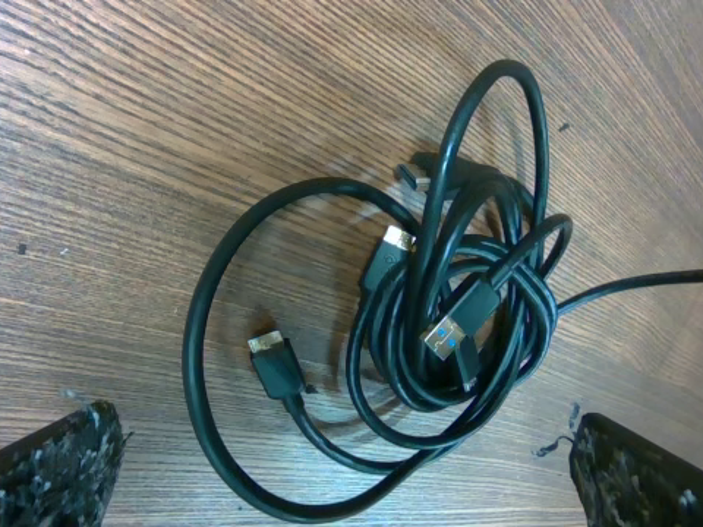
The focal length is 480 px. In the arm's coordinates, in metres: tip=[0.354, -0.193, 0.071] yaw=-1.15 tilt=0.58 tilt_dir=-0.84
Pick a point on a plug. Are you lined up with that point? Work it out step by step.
Plug: pixel (276, 365)
Where the gripper would land: (221, 301)
Offset right in the picture: about 0.015 m
Offset up in the picture: about -0.023 m
Picture right, in the arm's axes = (cos(yaw), sin(yaw)) = (cos(-1.15), sin(-1.15)) = (0.408, -0.913)
Picture up, in the arm's axes = (-sin(yaw), cos(yaw)) = (0.913, 0.408)
Move = offset right * picture right + offset up * picture up = 0.015 * (0.408, -0.913) + (-0.023) * (0.913, 0.408) = (-0.015, -0.023) m
Goal = tip + move = (0.354, -0.193) + (-0.015, -0.023) = (0.339, -0.216) m
Distance to move = sqrt((-0.015)^2 + (-0.023)^2) = 0.027 m
Lined up (within 0.02 m)? 0.027 >= 0.02, so no
